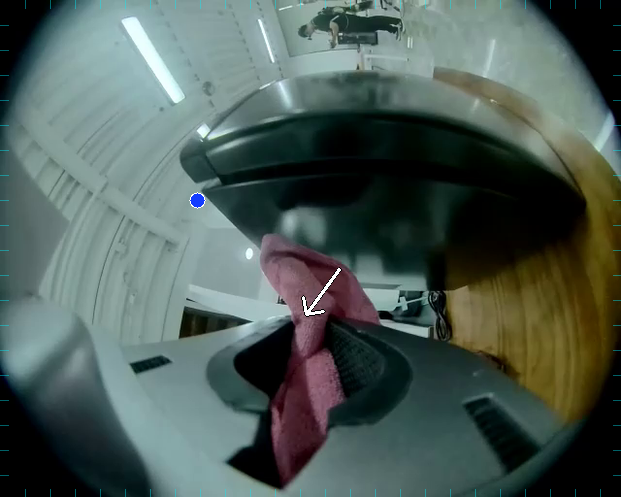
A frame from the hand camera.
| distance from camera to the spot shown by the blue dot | 1.57 metres |
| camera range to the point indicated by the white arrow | 0.09 metres |
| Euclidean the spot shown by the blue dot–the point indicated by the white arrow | 2.16 metres |
